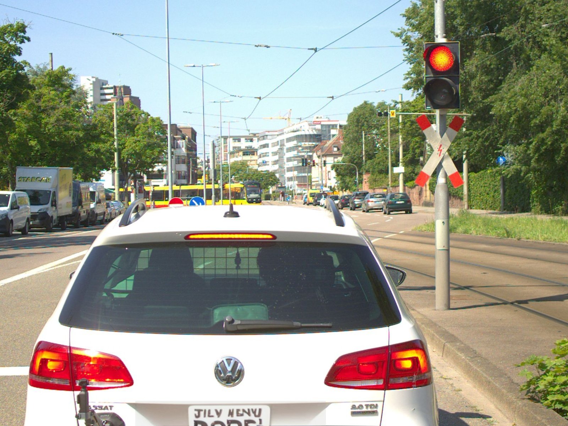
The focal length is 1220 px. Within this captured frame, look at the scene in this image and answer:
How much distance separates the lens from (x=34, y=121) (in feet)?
214

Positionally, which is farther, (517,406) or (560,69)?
(560,69)

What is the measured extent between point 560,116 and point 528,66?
501 centimetres

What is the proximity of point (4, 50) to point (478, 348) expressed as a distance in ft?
156

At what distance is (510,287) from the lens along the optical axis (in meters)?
17.3

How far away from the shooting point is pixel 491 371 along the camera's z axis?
30.9 feet

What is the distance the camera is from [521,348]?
1048cm

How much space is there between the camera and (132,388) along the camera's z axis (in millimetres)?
4558

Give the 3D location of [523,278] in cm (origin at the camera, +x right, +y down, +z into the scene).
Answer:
(366, 100, 1866)

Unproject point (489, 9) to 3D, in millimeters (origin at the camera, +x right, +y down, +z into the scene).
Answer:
(9385, -9247, 55686)

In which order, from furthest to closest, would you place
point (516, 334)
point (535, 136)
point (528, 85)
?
point (535, 136)
point (528, 85)
point (516, 334)

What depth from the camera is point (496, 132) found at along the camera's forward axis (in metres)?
59.4

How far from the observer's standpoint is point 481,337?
11.3m

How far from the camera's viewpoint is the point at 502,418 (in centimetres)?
819

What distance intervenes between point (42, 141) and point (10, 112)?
1753 centimetres

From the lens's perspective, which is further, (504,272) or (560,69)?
(560,69)

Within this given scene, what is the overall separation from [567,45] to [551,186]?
10.1 m

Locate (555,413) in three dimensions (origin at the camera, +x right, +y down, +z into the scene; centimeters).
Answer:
(169, 124, 764)

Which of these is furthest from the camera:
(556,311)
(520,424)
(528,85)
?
(528,85)

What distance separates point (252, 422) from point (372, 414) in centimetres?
44

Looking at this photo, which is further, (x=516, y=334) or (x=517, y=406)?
(x=516, y=334)

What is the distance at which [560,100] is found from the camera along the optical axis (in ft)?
172

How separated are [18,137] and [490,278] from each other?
159ft
